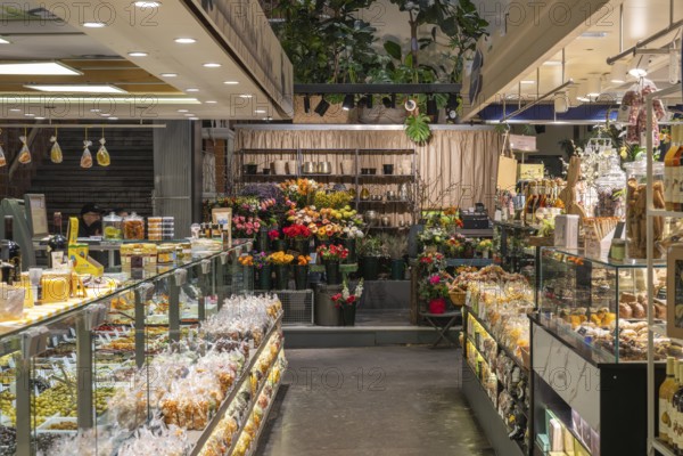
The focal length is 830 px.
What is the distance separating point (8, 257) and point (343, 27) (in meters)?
9.89

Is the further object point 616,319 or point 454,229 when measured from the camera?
point 454,229

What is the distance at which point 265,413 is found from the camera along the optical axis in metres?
5.94

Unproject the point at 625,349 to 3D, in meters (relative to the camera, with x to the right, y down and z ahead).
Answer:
(1.16, 0.49, 3.37)

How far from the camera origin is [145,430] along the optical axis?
130 inches

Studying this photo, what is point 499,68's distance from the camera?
20.7 ft

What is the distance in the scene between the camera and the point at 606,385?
3.32 meters

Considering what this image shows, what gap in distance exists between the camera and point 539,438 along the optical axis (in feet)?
14.7

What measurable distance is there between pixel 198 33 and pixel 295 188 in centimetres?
618

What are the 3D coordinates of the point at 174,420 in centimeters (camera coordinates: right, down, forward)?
(-73, 84, 360)

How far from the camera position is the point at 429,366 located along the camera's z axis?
870cm

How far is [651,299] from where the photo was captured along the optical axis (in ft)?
9.63

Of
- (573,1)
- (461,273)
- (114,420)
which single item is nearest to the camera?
(114,420)

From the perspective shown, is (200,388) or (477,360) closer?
(200,388)

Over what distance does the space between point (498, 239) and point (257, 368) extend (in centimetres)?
262

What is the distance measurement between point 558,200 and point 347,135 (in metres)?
8.90

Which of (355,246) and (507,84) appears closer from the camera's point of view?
(507,84)

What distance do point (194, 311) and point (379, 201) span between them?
29.2 ft

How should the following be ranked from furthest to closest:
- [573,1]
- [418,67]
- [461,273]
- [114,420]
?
[418,67] > [461,273] > [573,1] > [114,420]

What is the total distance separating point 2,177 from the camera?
12516 millimetres

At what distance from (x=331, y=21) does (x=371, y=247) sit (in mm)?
3690

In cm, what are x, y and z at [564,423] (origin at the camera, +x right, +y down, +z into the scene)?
(110, 97, 409)

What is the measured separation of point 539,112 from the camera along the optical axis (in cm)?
1191
